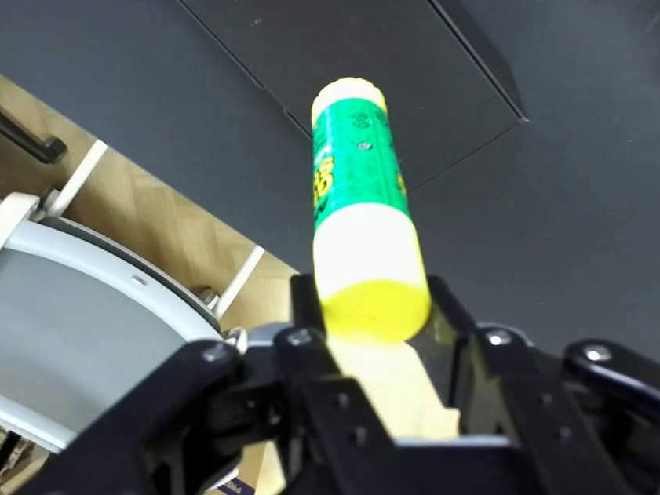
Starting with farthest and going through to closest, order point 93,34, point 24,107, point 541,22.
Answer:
point 24,107, point 93,34, point 541,22

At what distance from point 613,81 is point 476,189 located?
109mm

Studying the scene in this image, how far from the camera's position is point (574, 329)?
523 millimetres

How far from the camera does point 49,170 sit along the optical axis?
137.0cm

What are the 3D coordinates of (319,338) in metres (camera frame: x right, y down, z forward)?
(-0.002, 0.020, 0.128)

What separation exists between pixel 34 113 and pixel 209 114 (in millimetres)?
1064

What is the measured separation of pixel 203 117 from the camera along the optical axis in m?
0.429

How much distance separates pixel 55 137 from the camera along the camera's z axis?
4.312 ft

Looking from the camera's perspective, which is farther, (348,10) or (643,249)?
(643,249)

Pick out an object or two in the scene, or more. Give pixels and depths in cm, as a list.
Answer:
- box [378,58]: 31.0 cm
- glue [360,168]: 18.5 cm

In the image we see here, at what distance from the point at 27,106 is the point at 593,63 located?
4.130ft

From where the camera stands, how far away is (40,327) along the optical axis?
0.801 metres

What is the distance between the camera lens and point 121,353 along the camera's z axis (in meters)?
0.855

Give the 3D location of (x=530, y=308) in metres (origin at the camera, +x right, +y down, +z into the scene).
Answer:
(0.169, 0.052, 0.512)

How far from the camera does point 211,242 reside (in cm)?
150.1

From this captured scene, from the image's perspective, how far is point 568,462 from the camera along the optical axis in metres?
0.085

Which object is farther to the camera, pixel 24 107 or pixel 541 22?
pixel 24 107

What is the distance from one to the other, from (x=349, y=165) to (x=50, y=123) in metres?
1.317
